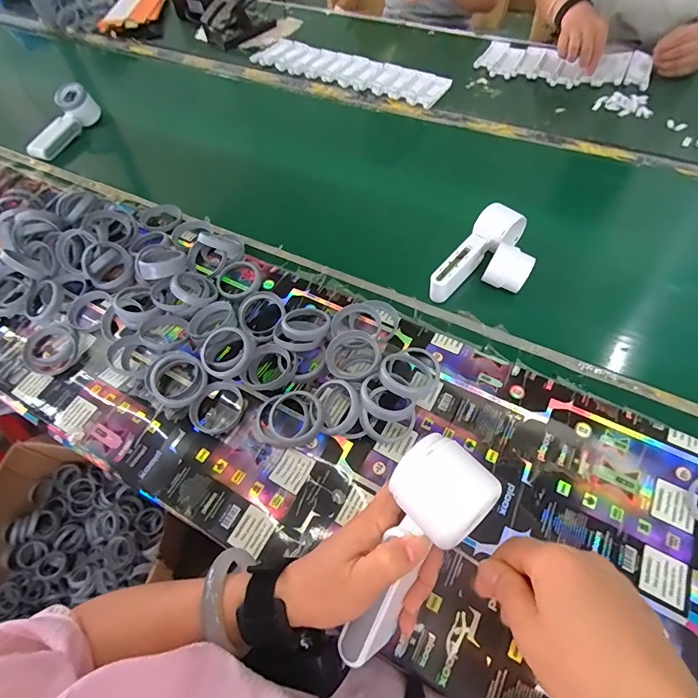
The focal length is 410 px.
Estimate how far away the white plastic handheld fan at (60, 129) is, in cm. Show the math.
Endpoints: (25, 150), (90, 95)
Real size ≈ 16.6 cm
Apparent size = √((90 − 25)² + (150 − 95)²) = 85 px
Depth = focal length × real size ÷ apparent size = 410 × 16.6 ÷ 85 = 80.1 cm
